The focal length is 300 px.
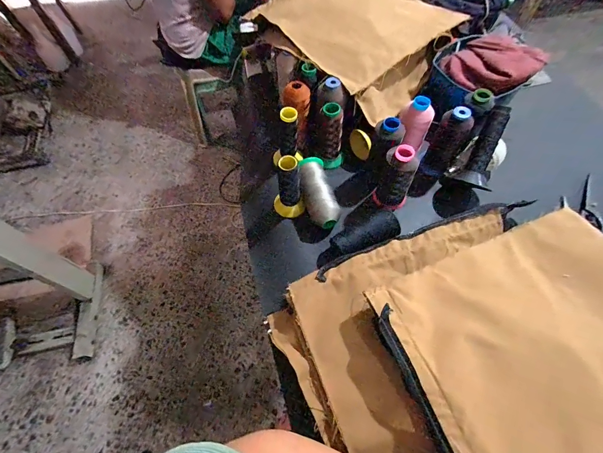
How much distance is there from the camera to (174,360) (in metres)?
1.25

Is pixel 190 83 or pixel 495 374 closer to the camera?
pixel 495 374

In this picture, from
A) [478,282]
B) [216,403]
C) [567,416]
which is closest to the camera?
[567,416]

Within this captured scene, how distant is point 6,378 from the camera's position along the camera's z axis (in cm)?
124.2

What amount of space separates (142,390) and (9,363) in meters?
0.59

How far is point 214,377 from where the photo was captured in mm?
1222

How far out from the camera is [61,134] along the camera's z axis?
1.95 meters

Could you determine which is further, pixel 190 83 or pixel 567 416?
pixel 190 83

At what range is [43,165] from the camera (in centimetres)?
181.4

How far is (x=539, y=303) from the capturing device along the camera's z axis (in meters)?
0.42

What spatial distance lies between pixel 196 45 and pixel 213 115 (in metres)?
0.40

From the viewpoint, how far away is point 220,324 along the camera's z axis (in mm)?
1318

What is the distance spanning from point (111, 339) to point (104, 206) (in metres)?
0.73

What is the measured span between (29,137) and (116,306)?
53.01 inches

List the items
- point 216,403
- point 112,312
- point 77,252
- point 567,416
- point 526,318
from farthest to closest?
point 77,252, point 112,312, point 216,403, point 526,318, point 567,416

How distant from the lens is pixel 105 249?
151.0 centimetres

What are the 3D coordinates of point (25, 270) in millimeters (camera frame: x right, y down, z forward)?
(-1197, 192, 1314)

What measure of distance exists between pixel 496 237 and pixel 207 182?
4.957 feet

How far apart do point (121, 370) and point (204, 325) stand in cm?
36.1

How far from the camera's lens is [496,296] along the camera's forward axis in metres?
0.42

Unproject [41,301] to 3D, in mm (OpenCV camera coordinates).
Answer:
(-1145, 332, 1338)

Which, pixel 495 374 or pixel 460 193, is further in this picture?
pixel 460 193

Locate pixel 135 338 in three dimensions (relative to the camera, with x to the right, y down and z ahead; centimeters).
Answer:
(-71.0, 48.0, 129.5)
